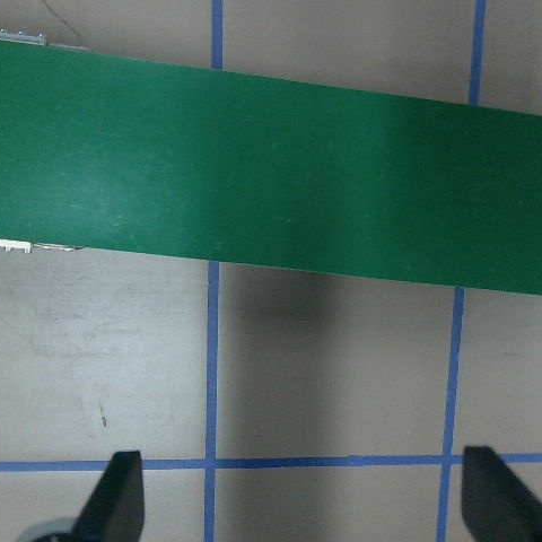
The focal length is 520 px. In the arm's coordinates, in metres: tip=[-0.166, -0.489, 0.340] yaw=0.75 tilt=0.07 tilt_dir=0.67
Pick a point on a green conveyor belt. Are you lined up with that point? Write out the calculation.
Green conveyor belt: pixel (67, 146)
Spot straight below the gripper: (246, 293)
Error right in the picture ≈ -0.142 m
Error up in the picture ≈ 0.129 m
Picture right, in the arm's axes = (cos(yaw), sin(yaw)) = (cos(0.75), sin(0.75)) = (0.732, 0.682)
Picture up, in the arm's axes = (-sin(yaw), cos(yaw)) = (-0.682, 0.732)
Move = error right × picture right + error up × picture up = -0.142 × (0.732, 0.682) + 0.129 × (-0.682, 0.732) = (-0.192, -0.002) m
New position = tip + move = (-0.166, -0.489) + (-0.192, -0.002) = (-0.358, -0.491) m
Distance to move = √((-0.192)² + (-0.002)²) = 0.192 m
Lined up (within 0.02 m)? 0.192 ≥ 0.02, so no
